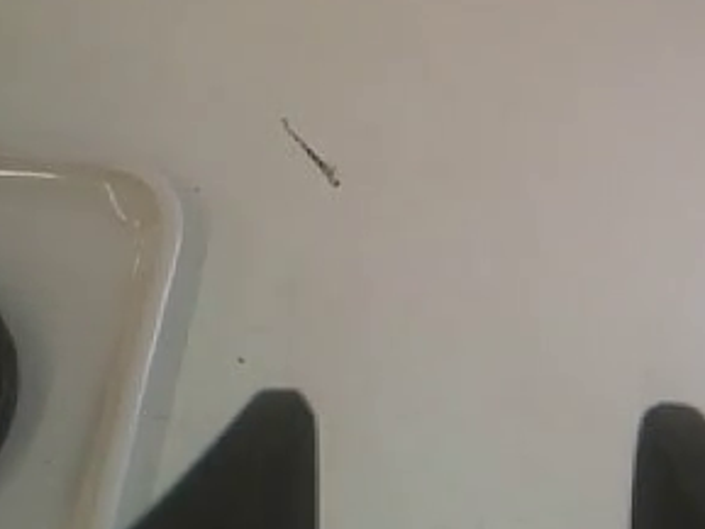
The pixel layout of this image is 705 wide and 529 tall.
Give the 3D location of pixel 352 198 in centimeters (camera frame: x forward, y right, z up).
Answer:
(47.8, 0.0, 2.6)

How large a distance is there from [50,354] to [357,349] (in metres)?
0.107

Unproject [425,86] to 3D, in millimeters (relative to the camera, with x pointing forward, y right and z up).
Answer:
(505, 31, 75)

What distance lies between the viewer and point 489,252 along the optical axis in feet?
1.527

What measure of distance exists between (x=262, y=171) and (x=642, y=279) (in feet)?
0.513

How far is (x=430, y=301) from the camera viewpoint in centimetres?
45.6

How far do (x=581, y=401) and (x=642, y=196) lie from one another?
9.4cm

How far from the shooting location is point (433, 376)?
1.446ft

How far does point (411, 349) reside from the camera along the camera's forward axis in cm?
44.6

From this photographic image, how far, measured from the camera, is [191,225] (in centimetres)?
47.2

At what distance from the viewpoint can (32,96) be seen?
1.651ft

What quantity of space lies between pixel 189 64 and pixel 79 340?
131mm

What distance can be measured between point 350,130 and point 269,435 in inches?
15.46

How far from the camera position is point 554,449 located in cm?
42.6

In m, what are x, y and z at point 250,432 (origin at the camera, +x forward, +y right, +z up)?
(0.109, -0.009, -0.015)

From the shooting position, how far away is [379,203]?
0.477 metres

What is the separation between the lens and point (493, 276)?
461 millimetres

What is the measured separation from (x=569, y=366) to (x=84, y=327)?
175 mm
